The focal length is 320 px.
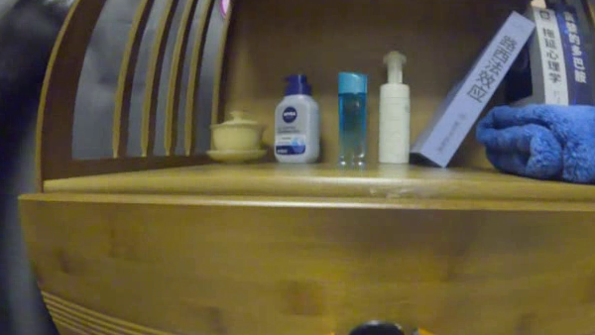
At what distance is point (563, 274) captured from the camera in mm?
131

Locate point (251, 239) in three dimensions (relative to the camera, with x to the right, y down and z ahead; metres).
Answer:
(-0.026, 0.043, 0.171)

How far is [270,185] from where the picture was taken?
6.77 inches

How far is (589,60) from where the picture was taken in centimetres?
26.3

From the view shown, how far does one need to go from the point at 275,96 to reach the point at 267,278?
1.475ft

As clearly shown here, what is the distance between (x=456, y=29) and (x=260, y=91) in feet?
1.23

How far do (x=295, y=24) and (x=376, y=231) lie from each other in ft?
1.75

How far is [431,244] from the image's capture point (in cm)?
14.8

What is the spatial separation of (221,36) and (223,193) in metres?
0.48

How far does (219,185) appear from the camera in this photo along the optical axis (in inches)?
7.07

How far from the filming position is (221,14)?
1.776ft

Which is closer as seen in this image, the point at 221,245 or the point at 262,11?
the point at 221,245

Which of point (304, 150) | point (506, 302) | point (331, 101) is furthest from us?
point (331, 101)

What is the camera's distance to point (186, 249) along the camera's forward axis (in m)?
0.18

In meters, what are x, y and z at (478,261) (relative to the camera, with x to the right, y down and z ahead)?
(0.093, 0.055, 0.143)

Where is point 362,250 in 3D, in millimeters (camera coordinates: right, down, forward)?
(32, 48, 157)

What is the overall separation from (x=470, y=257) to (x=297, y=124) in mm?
352

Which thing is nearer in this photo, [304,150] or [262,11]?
[304,150]

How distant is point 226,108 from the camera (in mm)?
584

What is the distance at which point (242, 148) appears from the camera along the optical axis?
48.0 cm

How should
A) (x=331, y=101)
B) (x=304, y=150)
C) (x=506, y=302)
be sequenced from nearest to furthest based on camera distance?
1. (x=506, y=302)
2. (x=304, y=150)
3. (x=331, y=101)

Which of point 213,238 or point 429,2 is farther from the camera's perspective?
point 429,2

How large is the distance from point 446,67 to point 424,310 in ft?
1.59
